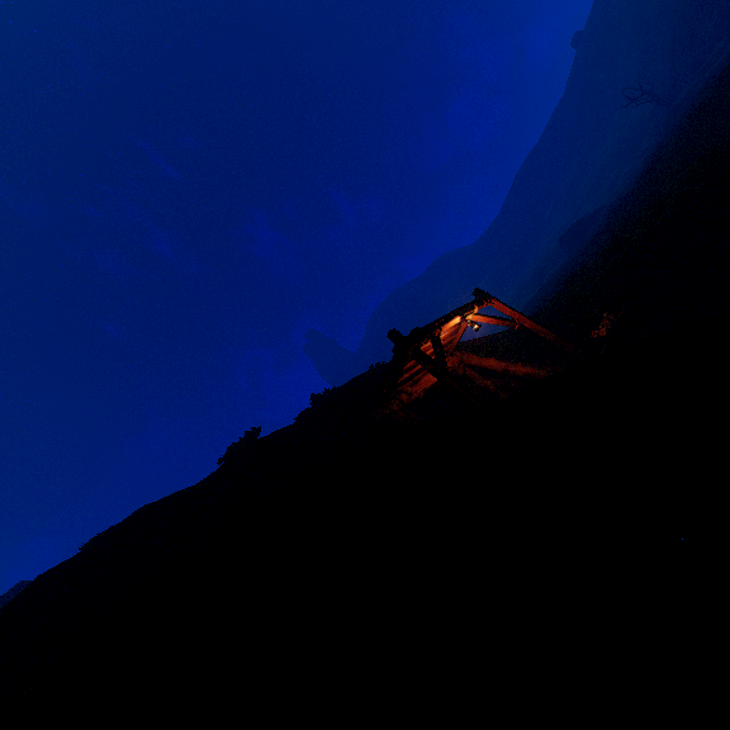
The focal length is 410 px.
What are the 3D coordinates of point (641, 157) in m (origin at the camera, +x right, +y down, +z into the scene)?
(34.30, -25.48, 47.69)

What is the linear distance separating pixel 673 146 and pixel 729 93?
195 inches

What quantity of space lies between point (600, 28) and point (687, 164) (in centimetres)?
7219

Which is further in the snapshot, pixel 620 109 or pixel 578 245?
pixel 620 109

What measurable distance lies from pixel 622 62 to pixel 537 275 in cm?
3636

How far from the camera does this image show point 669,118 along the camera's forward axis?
40.3 metres

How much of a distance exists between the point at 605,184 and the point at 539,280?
681 inches

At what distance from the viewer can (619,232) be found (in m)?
19.4

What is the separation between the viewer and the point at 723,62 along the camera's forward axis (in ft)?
104

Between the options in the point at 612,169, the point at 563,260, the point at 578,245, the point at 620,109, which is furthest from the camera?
the point at 620,109

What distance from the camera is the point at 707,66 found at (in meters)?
39.1

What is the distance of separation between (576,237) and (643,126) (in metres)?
19.8

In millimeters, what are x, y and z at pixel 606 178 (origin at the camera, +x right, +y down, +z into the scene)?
(37006, -28409, 59219)

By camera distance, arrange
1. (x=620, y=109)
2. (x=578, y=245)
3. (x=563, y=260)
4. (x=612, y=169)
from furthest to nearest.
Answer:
1. (x=620, y=109)
2. (x=612, y=169)
3. (x=563, y=260)
4. (x=578, y=245)

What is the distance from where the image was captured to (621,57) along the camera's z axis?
61.1 m

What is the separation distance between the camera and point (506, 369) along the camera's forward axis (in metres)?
12.8

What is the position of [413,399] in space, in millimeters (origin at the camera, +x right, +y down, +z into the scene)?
(1474, 959, 11410)

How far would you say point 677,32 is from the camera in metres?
45.7

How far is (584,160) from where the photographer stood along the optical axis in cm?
7710

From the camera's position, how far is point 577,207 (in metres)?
68.2

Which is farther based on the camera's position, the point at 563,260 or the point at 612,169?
the point at 612,169

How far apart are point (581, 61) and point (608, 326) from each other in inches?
3756
